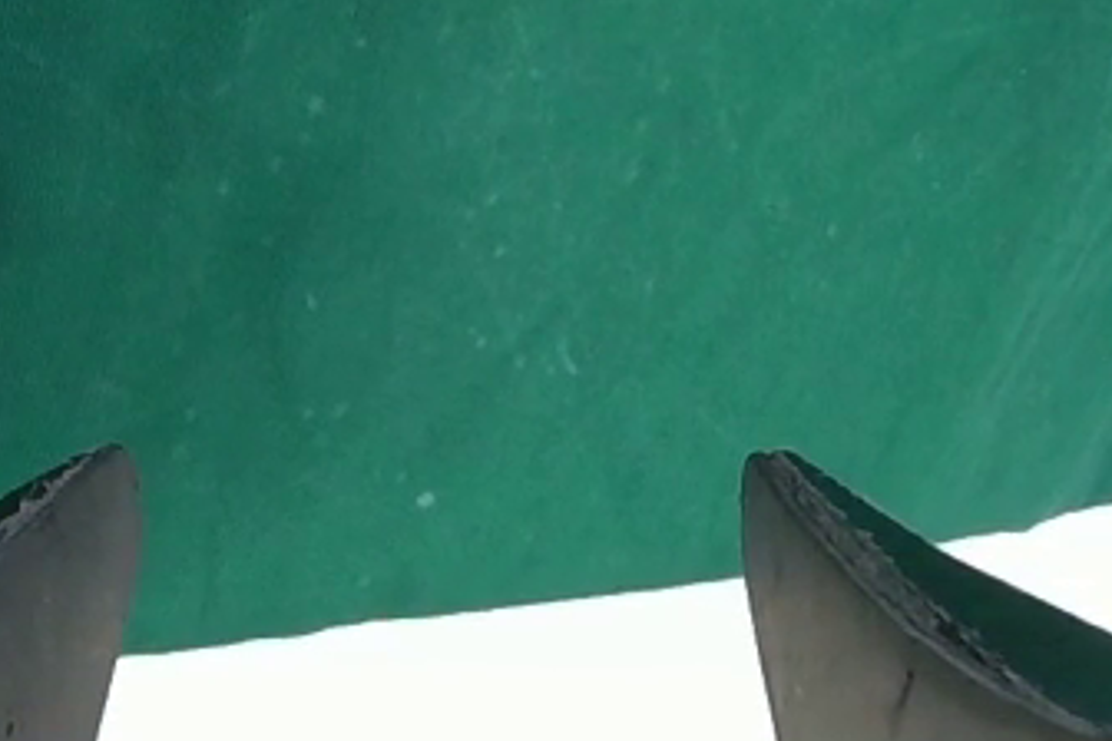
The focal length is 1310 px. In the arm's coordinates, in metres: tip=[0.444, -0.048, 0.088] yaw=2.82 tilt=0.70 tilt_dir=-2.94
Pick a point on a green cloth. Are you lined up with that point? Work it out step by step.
Green cloth: pixel (438, 28)
Spot straight below the gripper: (208, 254)
Offset right in the image ≈ 0.042 m
Offset up in the image ≈ 0.027 m
Image right, in the arm's axes = (cos(yaw), sin(yaw)) = (cos(2.82), sin(2.82)) = (-0.949, 0.316)
Image up, in the arm's axes = (-sin(yaw), cos(yaw)) = (-0.316, -0.949)
Move = offset right * image right + offset up * image up = 0.042 * (-0.949, 0.316) + 0.027 * (-0.316, -0.949) = (-0.048, -0.012) m
Goal = tip + move = (0.444, -0.048) + (-0.048, -0.012) = (0.396, -0.060) m
Length of the move = sqrt((-0.048)^2 + (-0.012)^2) = 0.049 m
Lined up (within 0.02 m)? 0.049 >= 0.02, so no
